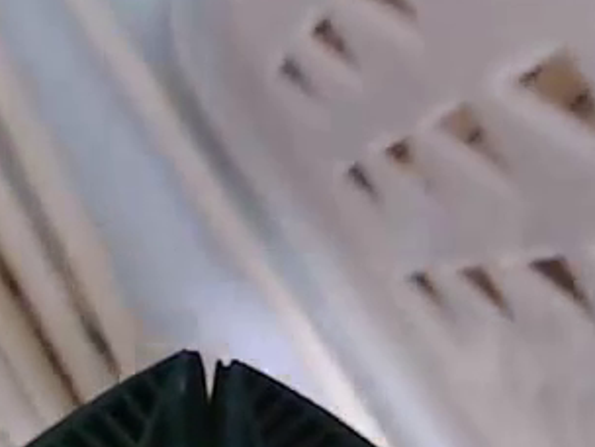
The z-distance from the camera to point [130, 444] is 4.2 in.
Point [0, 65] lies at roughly 5.6 in from the camera.
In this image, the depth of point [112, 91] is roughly 5.8 in.
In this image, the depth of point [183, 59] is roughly 5.9 in.
